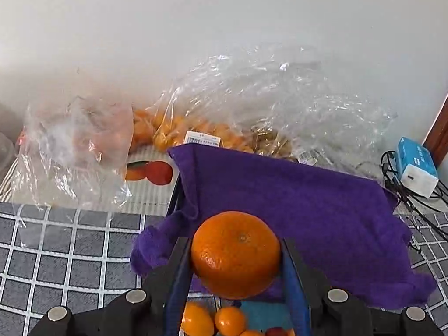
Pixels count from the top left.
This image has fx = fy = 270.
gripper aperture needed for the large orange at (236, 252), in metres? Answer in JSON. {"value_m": 0.036}
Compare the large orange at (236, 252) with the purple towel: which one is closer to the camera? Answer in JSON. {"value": "large orange"}
